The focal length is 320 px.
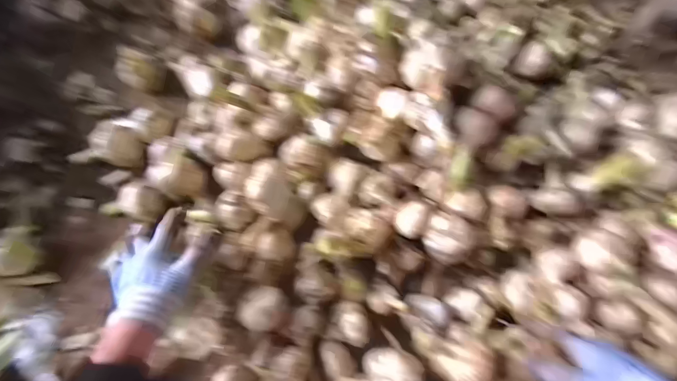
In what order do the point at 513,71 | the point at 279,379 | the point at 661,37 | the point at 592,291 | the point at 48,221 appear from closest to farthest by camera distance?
the point at 279,379 → the point at 592,291 → the point at 48,221 → the point at 513,71 → the point at 661,37

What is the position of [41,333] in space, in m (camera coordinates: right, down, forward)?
(-0.389, 0.187, 0.424)

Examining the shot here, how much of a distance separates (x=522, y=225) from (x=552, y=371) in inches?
6.76

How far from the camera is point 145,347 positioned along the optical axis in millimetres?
303

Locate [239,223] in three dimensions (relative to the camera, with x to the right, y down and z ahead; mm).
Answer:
(-132, 43, 429)

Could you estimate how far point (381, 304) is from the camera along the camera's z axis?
0.433 metres

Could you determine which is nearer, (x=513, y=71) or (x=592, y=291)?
(x=592, y=291)

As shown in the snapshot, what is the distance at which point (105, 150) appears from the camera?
0.476 m

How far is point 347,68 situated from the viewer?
1.369 feet

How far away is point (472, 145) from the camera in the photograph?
388 mm

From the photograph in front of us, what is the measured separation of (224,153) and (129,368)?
10.51 inches

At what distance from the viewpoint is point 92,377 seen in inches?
10.47

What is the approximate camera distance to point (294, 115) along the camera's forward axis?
1.450 ft

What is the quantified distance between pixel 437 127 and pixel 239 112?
11.24 inches

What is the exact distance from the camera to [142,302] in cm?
32.0

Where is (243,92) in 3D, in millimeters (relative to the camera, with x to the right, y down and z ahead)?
(-142, -146, 483)

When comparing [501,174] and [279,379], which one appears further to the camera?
[501,174]

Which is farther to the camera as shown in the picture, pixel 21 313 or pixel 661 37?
pixel 661 37

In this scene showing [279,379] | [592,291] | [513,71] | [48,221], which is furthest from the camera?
[513,71]

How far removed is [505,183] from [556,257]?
0.107 meters

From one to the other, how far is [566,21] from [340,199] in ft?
1.879

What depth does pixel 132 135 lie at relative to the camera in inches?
19.33

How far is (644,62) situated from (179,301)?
0.985 m
